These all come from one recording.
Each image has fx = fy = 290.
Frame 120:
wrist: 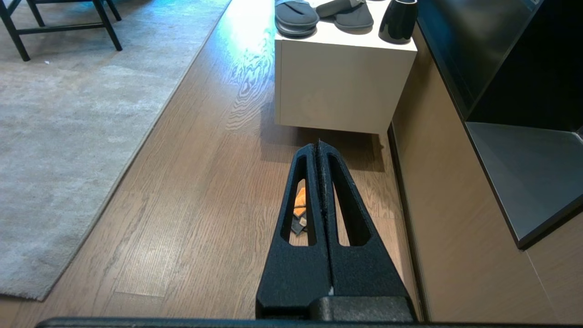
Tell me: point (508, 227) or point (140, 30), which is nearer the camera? Point (508, 227)
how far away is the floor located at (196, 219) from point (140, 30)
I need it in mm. 1306 mm
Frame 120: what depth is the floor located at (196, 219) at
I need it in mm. 864 mm
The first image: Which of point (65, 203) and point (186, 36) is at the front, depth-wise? Point (65, 203)
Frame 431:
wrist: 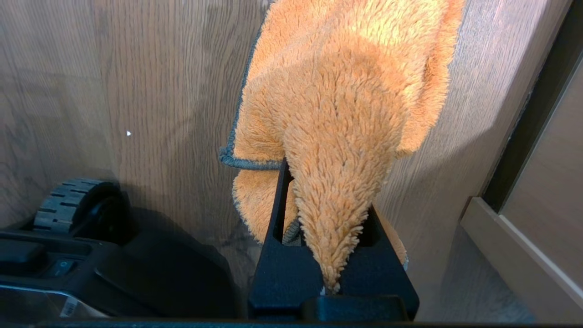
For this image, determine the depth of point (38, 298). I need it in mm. 287 mm
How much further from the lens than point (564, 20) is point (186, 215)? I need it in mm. 145 mm
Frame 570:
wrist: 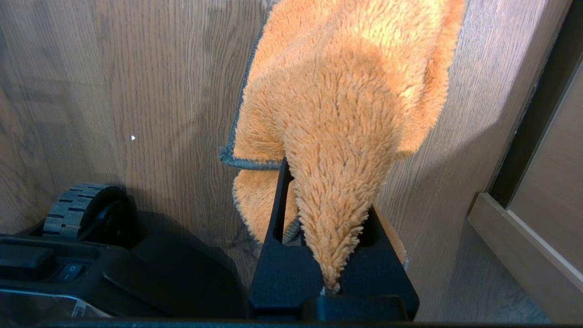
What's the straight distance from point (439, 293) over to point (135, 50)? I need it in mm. 741 mm
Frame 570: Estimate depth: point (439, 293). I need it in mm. 630 mm
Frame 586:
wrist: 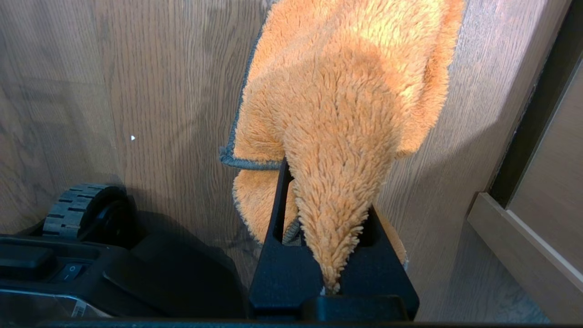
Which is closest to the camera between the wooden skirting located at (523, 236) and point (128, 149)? The wooden skirting located at (523, 236)
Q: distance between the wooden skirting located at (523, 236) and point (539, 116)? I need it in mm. 169 mm
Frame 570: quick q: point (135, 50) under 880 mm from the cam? Yes
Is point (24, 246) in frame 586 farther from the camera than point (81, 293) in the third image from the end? Yes
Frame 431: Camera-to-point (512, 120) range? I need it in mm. 461 mm
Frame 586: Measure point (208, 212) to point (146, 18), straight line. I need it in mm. 325 mm
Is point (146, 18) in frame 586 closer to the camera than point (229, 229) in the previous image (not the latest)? Yes
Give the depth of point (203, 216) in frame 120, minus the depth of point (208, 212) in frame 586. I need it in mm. 334 mm
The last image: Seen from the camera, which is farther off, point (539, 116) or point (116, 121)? Point (116, 121)
